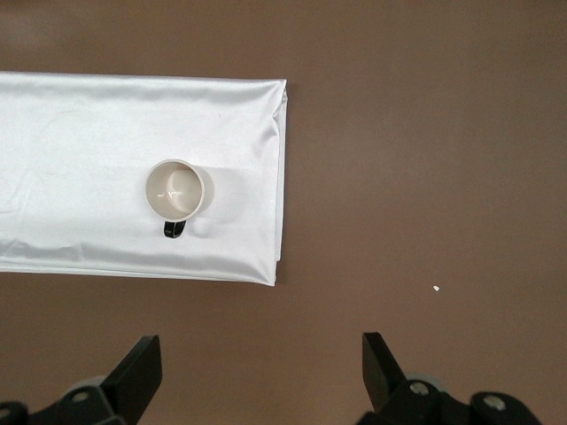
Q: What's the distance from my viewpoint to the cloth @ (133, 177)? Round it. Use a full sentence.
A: In camera coordinates, the cloth @ (133, 177) has a depth of 60 cm.
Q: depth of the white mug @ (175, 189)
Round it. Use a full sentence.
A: The range from the camera to the white mug @ (175, 189) is 60 cm.
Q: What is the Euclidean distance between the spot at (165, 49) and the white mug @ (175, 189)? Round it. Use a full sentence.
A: Measured point to point, the spot at (165, 49) and the white mug @ (175, 189) are 24 cm apart.
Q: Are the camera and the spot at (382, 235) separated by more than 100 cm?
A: Nope
